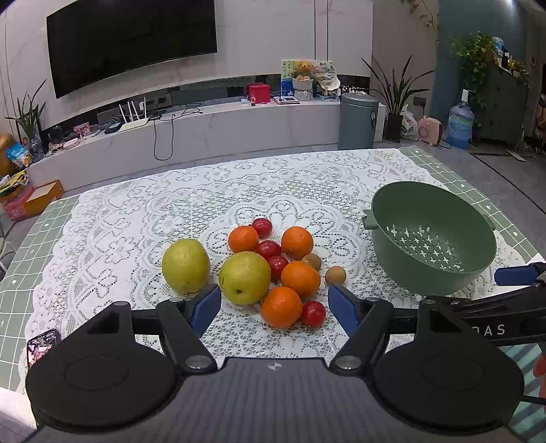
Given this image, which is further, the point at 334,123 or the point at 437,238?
the point at 334,123

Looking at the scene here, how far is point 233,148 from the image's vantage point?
5.306ft

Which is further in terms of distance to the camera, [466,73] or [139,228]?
[466,73]

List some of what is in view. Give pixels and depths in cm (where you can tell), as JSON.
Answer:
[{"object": "phone", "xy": [42, 342]}, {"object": "empty green colander", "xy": [432, 238], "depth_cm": 37.6}]

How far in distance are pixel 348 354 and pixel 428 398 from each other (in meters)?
0.028

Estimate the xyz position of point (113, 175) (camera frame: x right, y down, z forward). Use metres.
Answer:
(-1.112, -0.364, 1.487)

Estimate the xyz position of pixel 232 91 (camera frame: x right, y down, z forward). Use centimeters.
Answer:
(-29.9, -98.8, 164.9)

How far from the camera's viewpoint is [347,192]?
49.5 centimetres

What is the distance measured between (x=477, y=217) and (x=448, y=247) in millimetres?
74

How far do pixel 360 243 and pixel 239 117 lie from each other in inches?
54.28

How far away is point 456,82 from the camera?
179.2cm

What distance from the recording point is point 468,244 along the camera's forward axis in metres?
0.313

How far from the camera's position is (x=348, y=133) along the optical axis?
1.543 meters

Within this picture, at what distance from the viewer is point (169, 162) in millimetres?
1554

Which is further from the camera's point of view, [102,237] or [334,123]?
[334,123]

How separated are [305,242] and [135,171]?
1.592 meters

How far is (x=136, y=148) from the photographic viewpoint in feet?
4.686

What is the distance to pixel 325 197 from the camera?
48.0 cm
